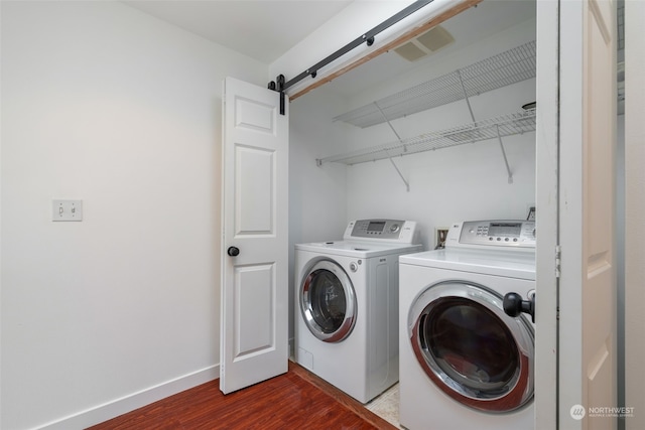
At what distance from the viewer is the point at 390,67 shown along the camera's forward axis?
7.47 feet

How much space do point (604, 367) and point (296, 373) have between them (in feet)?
5.94

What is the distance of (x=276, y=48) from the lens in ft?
6.74

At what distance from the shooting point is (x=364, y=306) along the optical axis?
1677 mm

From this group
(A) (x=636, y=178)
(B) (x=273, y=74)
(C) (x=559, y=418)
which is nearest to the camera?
(C) (x=559, y=418)

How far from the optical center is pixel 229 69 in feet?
6.76

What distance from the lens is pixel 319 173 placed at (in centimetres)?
265

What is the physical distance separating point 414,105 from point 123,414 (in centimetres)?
277

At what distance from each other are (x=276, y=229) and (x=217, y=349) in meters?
0.94

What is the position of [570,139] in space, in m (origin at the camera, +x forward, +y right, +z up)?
(0.55, 0.48, 0.15)

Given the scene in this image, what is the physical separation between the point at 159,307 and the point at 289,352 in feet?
3.62

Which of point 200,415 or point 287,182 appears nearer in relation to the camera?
point 200,415

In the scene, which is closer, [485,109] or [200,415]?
[200,415]

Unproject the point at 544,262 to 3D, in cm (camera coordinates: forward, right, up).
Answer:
(58, 45, -10)

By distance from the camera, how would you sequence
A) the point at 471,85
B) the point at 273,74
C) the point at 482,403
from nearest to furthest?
the point at 482,403, the point at 471,85, the point at 273,74

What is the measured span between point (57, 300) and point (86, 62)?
1.27 m

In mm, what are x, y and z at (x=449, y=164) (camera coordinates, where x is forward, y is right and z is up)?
(2121, 956, 378)

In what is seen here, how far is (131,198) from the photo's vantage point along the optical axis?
5.47 ft

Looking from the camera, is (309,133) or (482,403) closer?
(482,403)

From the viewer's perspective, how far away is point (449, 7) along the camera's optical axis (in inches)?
47.2

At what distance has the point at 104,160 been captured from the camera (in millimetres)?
1583

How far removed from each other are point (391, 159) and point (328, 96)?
3.04ft

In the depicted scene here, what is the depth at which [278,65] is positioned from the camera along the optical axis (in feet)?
7.14
